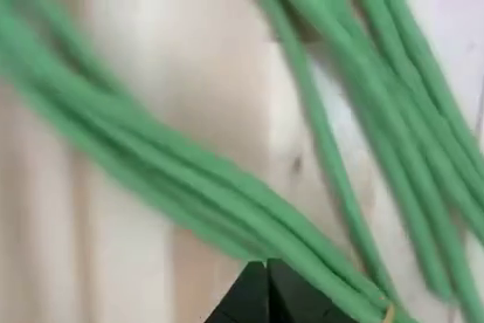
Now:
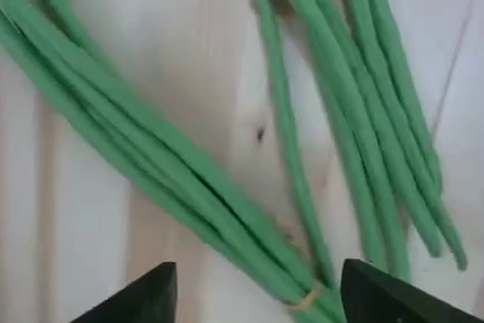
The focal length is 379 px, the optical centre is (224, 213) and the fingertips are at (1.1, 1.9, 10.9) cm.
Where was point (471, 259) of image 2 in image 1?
out of view
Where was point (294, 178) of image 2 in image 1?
[344, 203]
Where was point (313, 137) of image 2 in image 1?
[354, 158]
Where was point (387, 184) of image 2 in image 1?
[437, 194]
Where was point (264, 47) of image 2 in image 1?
[292, 77]
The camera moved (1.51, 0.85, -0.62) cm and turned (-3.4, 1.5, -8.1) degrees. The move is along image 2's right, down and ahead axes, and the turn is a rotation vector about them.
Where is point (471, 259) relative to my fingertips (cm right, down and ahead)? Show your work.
Same point in image 1: out of view, so can't triangulate
Depth by eye ≈ 18.4 cm
Right of the camera = (x − centre x) × depth ÷ focal length = (471 − 224) × 18.4 ÷ 379 = 12.0 cm
Down from the camera = (y − centre y) × depth ÷ focal length = (259 − 213) × 18.4 ÷ 379 = 2.2 cm
Offset = (right, down, depth) − fingertips = (12.0, 2.2, 18.4) − (1.1, 1.9, 10.9) = (10.9, 0.3, 7.5) cm
Between the fingers? no
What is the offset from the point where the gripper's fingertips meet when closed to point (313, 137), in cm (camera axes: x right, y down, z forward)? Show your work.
Same point in image 1: (354, 158)
Lens distortion: small
Without the rotation = (354, 158) rotated by (3.4, -1.5, 8.1) degrees = (352, 154)
Disparity in x = 352 − 313 = 39 px
Pixels from centre = 352 − 224 = 128 px
Depth = (focal length × move right − pixels from centre × move ahead) ÷ disparity = (379 × 1.51 − 128 × (-0.62)) ÷ 39 = (572.29 − (-79.36)) ÷ 39 = 651.65 ÷ 39 = 16.7 cm
Right of the camera = (x − centre x) × depth ÷ focal length = (313 − 224) × 16.7 ÷ 379 = 3.9 cm
Down from the camera = (y − centre y) × depth ÷ focal length = (137 − 213) × 16.7 ÷ 379 = -3.3 cm
Offset = (right, down, depth) − fingertips = (3.9, -3.3, 16.7) − (1.1, 1.9, 10.9) = (2.8, -5.2, 5.8) cm
Between the fingers? no
